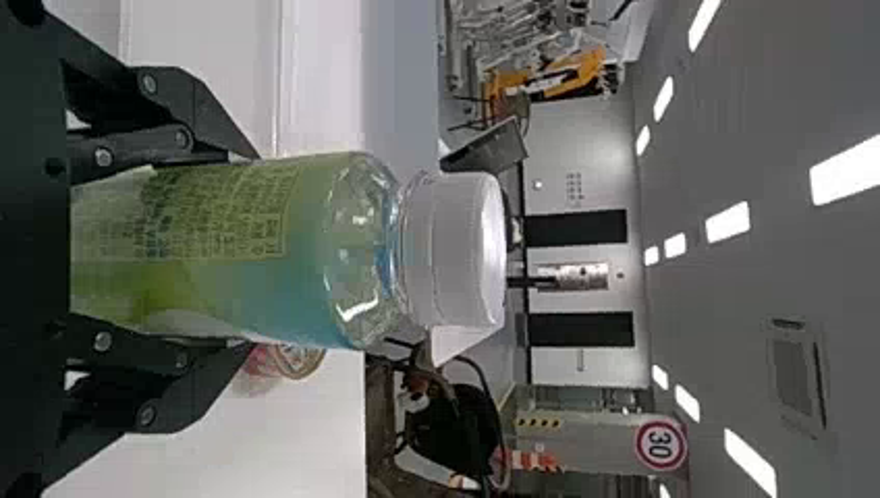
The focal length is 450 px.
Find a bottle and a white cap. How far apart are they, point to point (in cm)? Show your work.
Bottle: pixel (289, 252), depth: about 10.9 cm
White cap: pixel (453, 243), depth: about 10.8 cm
Difference across the image: about 4.0 cm
Depth difference = 10.9 - 10.8 = 0.1 cm
Distance = sqrt(difference across the image^2 + depth difference^2) = sqrt(4.0^2 + 0.1^2) = 4.0 cm
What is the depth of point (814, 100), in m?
2.952
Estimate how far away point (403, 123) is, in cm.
45.9
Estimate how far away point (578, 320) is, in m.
6.731
